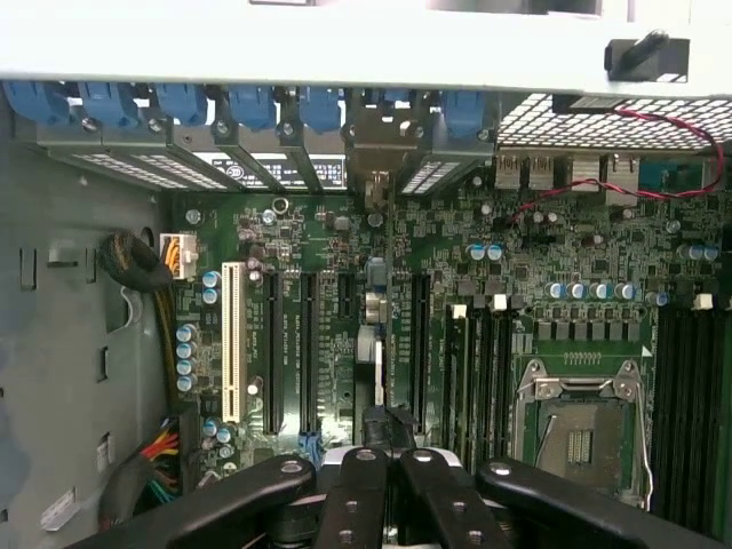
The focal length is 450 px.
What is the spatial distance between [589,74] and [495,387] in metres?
0.19

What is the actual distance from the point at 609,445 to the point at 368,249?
0.588 ft

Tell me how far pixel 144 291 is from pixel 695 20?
205 mm

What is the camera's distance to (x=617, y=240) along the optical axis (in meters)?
0.25

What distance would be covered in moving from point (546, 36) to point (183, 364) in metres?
0.22

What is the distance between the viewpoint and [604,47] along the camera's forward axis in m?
0.10

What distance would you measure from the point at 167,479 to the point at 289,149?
0.18 m

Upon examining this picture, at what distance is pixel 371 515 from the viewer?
82 millimetres

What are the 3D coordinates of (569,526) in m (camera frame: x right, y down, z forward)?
(0.040, 0.049, 0.088)

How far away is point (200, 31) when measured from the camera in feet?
0.32

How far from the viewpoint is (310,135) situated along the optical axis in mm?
140

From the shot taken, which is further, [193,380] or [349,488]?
[193,380]

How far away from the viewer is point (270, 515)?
0.307 ft

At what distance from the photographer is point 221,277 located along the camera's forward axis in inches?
9.73

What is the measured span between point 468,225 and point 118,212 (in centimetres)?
17.6

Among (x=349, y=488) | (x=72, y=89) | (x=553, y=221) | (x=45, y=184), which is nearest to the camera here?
(x=349, y=488)

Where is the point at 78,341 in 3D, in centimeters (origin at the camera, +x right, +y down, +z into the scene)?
(-11.2, 2.4, 17.4)

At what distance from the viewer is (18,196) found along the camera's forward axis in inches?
5.53

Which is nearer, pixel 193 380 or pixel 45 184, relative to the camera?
pixel 45 184

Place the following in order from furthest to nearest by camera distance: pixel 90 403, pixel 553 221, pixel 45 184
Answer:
pixel 553 221
pixel 90 403
pixel 45 184

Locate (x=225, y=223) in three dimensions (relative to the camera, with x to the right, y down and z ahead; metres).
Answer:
(-0.076, -0.031, 0.247)

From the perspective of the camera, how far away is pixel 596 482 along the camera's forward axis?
10.21 inches
